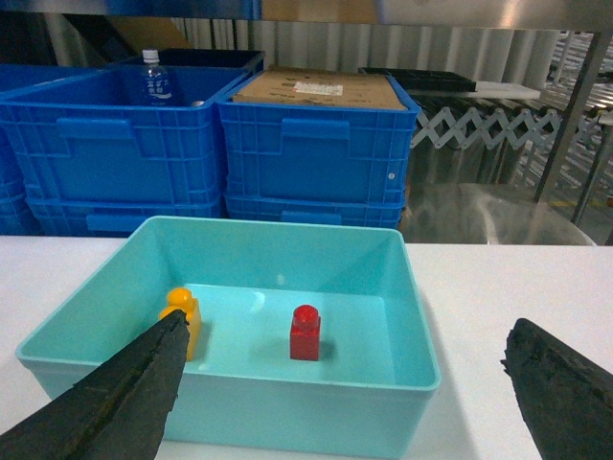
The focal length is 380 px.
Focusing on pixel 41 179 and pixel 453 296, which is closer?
pixel 453 296

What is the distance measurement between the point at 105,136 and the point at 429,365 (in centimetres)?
52.5

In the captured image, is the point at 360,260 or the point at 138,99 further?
the point at 138,99

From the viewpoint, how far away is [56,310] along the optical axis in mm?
316

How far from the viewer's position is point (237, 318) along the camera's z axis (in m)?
0.458

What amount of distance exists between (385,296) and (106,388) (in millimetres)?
435

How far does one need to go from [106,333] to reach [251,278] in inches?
7.11

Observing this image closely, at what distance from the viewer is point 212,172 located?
2.041ft

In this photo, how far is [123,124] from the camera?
542mm

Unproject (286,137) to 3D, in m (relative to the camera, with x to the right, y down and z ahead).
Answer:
(-0.044, -0.159, 0.604)

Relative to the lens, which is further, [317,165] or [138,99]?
[138,99]

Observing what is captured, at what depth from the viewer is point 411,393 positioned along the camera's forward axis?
263 mm

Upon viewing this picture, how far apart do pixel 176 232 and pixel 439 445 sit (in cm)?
36.8

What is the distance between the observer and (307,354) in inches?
15.73

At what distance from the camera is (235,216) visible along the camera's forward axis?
672mm

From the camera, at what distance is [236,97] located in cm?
60.3

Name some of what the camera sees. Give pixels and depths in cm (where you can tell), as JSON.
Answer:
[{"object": "red block", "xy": [306, 333], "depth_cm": 38.9}, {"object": "blue box", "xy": [229, 398]}, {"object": "steel shelf post", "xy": [567, 125], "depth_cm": 100.7}]

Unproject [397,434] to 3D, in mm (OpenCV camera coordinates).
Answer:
(62, 149, 292)
